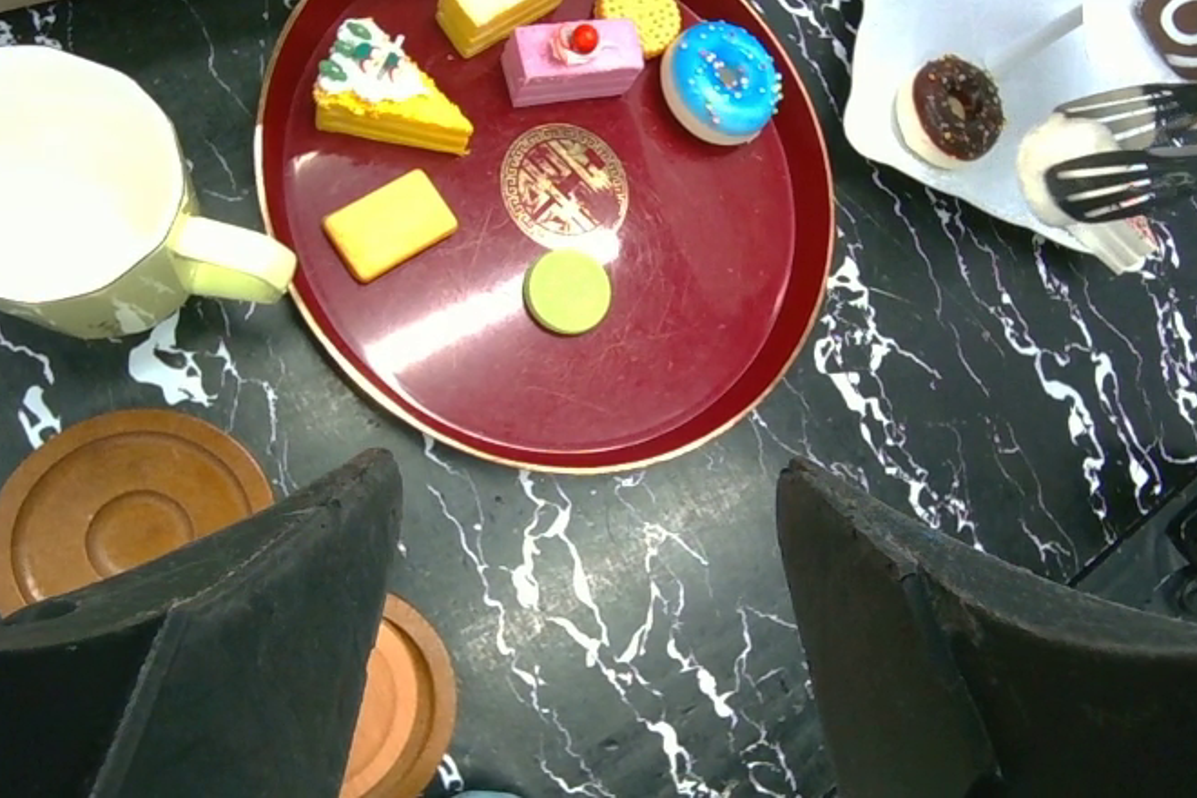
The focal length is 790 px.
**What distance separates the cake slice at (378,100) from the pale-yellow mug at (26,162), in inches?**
Close to 6 in.

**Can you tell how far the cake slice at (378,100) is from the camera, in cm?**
About 35 cm from the camera.

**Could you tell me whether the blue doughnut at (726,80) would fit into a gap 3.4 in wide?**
yep

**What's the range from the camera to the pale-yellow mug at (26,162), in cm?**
Its depth is about 24 cm.

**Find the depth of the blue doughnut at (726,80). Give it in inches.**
The blue doughnut at (726,80) sits about 17 in away.

